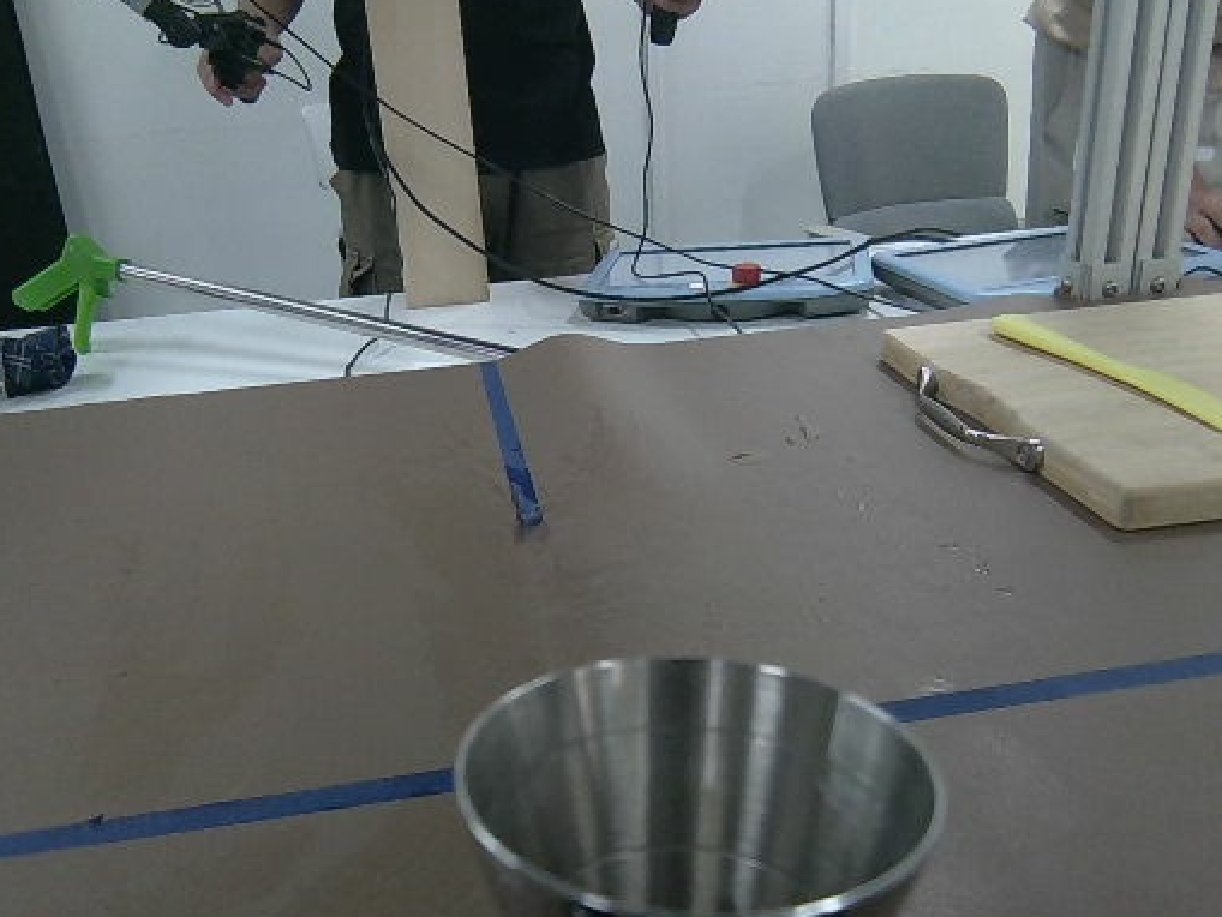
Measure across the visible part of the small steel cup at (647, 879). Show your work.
Real size ≈ 6.4 cm
Opposite edges: (488, 879), (913, 879)
Apparent size = 913 - 488 = 425 px
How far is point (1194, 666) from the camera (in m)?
0.333
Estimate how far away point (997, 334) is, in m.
0.589
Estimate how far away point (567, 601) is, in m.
0.395
